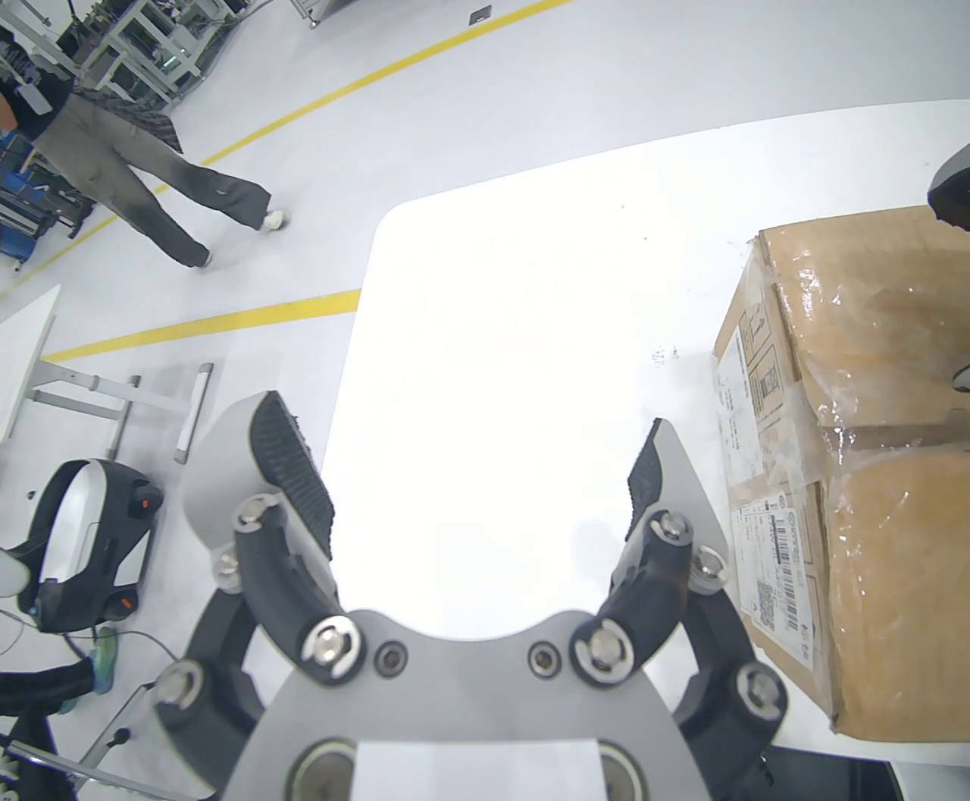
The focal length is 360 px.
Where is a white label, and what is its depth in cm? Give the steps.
Pixel: (773, 585)
Opposite edges: (760, 499), (781, 646)
Apparent size = sqrt((781 - 760)^2 + (646 - 499)^2) = 148 px
Physical size ≈ 8.2 cm
Depth = focal length * physical size / apparent size = 360 * 8.2 / 148 = 19.9 cm
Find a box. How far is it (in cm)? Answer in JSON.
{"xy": [843, 340], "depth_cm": 16.0}
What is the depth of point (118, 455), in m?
1.826
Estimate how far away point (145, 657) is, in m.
1.348
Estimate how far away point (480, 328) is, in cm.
44.4
